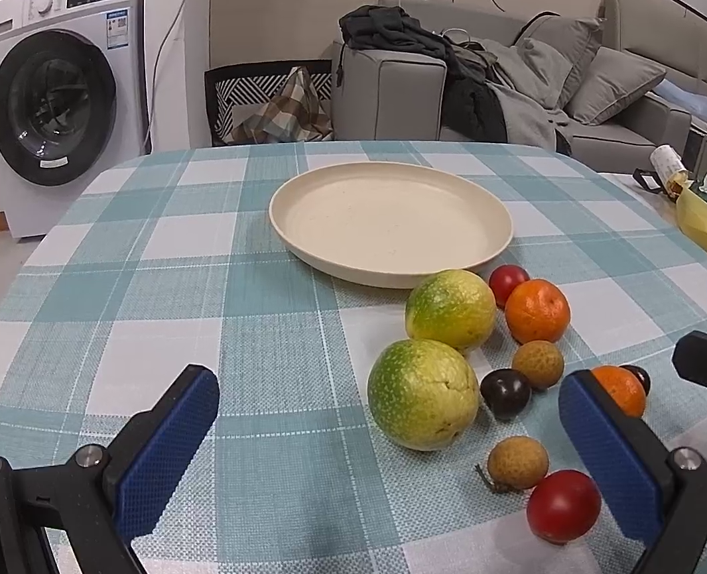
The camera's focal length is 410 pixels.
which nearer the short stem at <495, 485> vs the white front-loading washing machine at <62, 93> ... short stem
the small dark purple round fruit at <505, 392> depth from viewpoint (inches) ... 7
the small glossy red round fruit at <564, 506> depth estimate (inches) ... 5
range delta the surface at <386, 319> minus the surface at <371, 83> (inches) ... -28
